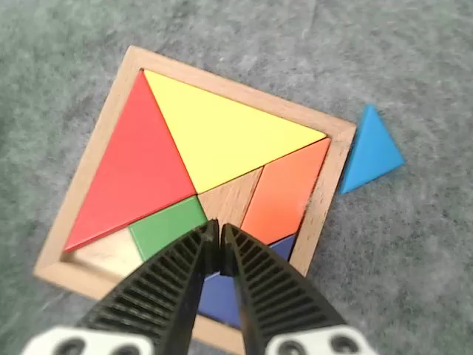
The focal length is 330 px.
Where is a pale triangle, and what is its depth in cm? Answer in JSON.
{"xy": [103, 255], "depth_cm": 16.5}
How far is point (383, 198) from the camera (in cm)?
17.0
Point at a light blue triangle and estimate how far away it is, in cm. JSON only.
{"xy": [372, 151], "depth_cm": 16.4}
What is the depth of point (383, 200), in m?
0.17
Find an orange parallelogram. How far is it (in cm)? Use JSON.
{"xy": [284, 191], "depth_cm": 16.1}
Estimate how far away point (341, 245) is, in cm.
16.9
